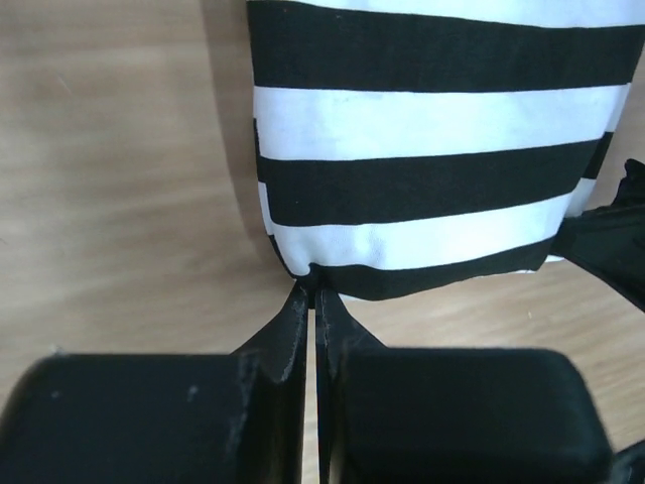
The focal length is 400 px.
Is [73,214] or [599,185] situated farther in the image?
[599,185]

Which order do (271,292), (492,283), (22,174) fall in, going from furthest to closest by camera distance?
(492,283) > (271,292) > (22,174)

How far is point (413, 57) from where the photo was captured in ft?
0.374

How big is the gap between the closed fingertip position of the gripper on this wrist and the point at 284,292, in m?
0.011

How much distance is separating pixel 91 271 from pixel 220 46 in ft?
0.264

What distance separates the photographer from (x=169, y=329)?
0.459 ft

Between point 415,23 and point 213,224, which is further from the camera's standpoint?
point 213,224

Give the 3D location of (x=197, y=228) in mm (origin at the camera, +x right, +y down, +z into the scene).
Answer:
(-42, -5, 132)

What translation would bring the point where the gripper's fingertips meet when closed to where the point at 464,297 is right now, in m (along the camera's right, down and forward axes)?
(0.069, 0.007, 0.034)

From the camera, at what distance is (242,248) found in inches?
5.49

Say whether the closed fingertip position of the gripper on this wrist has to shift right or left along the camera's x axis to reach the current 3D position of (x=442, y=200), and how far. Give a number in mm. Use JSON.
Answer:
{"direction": "right", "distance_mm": 43}

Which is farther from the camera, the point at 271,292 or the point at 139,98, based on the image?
the point at 271,292

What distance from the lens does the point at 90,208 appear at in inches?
4.69

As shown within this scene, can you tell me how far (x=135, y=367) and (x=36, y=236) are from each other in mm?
109

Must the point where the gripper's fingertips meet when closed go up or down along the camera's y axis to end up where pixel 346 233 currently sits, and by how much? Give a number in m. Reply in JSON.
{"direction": "up", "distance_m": 0.022}

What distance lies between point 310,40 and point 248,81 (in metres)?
0.026

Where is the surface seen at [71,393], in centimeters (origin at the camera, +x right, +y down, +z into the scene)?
(-2.0, 1.2, 3.2)

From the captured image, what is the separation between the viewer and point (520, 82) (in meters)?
0.127

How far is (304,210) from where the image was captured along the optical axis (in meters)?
0.122

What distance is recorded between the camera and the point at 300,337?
0.094 metres

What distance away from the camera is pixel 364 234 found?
12.7 cm

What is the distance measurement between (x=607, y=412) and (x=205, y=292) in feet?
0.913

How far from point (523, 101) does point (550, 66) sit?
1.5 cm

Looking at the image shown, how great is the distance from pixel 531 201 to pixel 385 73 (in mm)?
75

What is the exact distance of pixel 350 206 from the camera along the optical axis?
4.84 inches

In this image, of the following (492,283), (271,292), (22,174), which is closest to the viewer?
(22,174)

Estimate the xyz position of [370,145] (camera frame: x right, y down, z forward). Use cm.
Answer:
(1.4, -2.9, 11.8)
